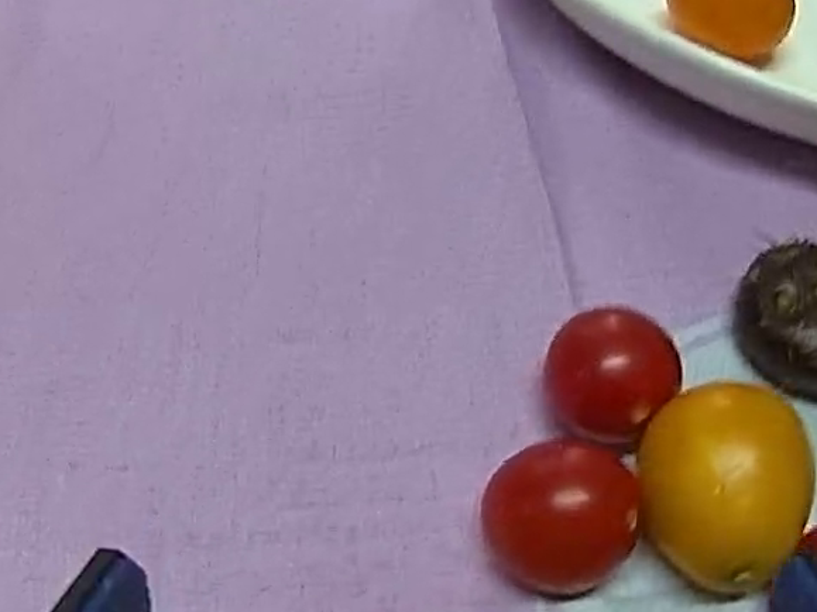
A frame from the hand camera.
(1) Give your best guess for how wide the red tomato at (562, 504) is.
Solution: In reality, the red tomato at (562, 504) is 0.029 m wide.
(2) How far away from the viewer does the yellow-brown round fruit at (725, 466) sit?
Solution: Seen from the camera, the yellow-brown round fruit at (725, 466) lies at a depth of 0.153 m.
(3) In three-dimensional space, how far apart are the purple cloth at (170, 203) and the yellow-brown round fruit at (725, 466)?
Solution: The purple cloth at (170, 203) and the yellow-brown round fruit at (725, 466) are 0.159 m apart.
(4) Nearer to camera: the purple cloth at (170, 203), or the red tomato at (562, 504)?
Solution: Of the purple cloth at (170, 203) and the red tomato at (562, 504), nearest the camera position is the red tomato.
